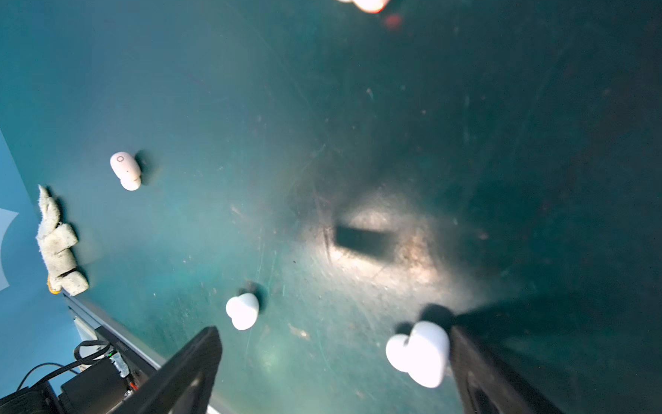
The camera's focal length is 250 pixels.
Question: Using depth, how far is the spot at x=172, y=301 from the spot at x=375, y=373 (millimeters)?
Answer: around 203 mm

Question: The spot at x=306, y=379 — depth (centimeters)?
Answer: around 15.9 cm

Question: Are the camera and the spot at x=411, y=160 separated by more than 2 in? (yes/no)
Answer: yes

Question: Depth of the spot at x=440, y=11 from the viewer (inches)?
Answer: around 2.7 in

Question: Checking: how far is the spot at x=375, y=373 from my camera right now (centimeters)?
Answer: around 12.6 cm

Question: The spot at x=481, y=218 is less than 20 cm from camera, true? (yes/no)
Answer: yes

